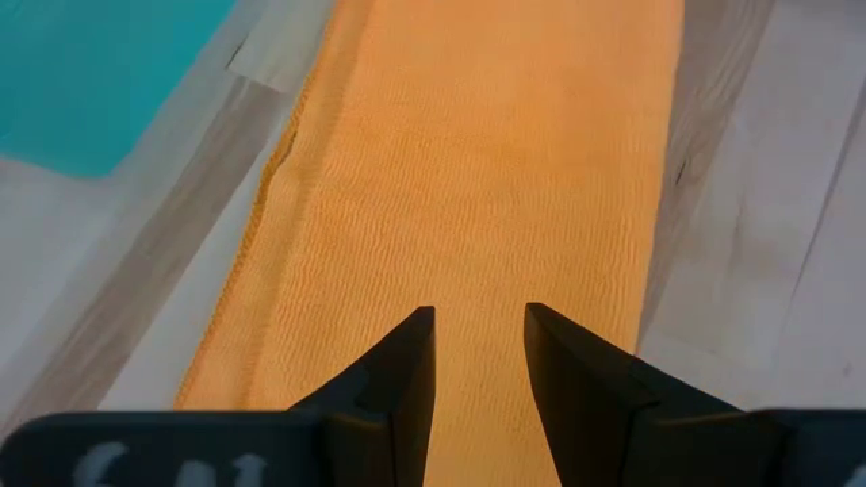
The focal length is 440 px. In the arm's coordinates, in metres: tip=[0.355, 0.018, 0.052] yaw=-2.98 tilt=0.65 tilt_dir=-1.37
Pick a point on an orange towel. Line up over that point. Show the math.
Orange towel: pixel (458, 194)
Going straight down, the gripper lands at: (469, 344)
Gap right in the image ≈ -0.004 m
Gap up in the image ≈ 0.062 m
Image right, in the arm's axes = (cos(yaw), sin(yaw)) = (cos(-2.98), sin(-2.98)) = (-0.987, -0.161)
Image up, in the arm's axes = (-sin(yaw), cos(yaw)) = (0.161, -0.987)
Move = gap right * image right + gap up * image up = -0.004 * (-0.987, -0.161) + 0.062 * (0.161, -0.987) = (0.014, -0.061) m
Goal = tip + move = (0.355, 0.018) + (0.014, -0.061) = (0.369, -0.043) m
Length of the move = sqrt(0.014^2 + (-0.061)^2) = 0.063 m
Already lined up (within 0.02 m)? 0.063 >= 0.02, so no
